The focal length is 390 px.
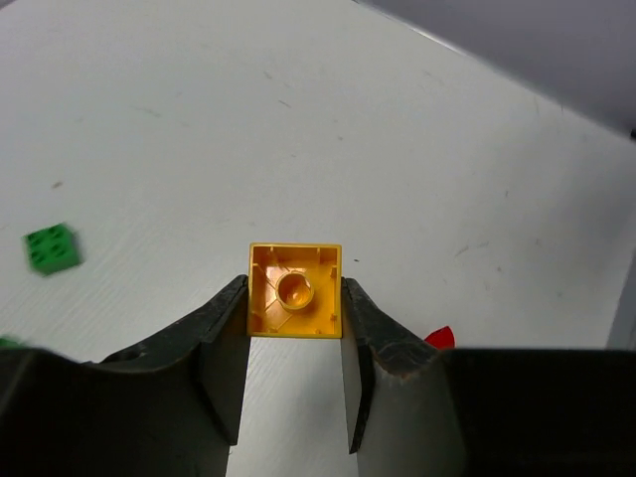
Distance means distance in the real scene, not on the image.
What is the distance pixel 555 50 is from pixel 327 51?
0.26 m

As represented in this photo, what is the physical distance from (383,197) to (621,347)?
24.4 centimetres

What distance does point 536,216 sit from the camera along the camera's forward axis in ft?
1.24

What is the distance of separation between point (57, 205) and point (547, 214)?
0.46 meters

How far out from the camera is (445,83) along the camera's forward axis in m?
0.43

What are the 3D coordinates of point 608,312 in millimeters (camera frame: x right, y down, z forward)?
(266, 63, 344)

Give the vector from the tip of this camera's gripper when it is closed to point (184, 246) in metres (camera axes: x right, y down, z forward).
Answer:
(-0.103, -0.013, 0.187)

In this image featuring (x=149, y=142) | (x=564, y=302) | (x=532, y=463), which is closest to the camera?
(x=532, y=463)

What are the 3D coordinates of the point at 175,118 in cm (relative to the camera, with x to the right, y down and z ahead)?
(-13.5, -12.3, 38.8)

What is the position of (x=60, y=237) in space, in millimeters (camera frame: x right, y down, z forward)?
(-202, -4, 311)

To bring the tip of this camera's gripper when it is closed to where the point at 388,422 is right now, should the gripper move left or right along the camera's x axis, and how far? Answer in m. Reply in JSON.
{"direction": "right", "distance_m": 0.017}

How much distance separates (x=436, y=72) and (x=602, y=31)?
170mm

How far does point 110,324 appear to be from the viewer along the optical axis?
0.31 m

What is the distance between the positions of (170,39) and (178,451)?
1.523 ft

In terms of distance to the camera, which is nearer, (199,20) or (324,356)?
(324,356)

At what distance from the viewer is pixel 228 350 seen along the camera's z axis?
0.10 meters

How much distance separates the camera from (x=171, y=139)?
1.239ft

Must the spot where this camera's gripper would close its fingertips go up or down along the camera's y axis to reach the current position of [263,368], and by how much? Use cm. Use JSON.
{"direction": "down", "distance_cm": 8.1}

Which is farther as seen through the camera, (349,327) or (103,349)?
(103,349)

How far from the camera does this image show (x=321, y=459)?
282 millimetres

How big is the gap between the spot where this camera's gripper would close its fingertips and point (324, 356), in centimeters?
17.8

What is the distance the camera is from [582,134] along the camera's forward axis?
1.384 feet

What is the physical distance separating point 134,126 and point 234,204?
13.2cm

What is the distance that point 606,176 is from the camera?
1.320ft

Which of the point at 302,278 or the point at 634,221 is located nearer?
the point at 302,278

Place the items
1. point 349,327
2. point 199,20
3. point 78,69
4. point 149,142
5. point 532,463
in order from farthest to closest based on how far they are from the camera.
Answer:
point 199,20 → point 78,69 → point 149,142 → point 349,327 → point 532,463

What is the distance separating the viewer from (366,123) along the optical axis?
40.4cm
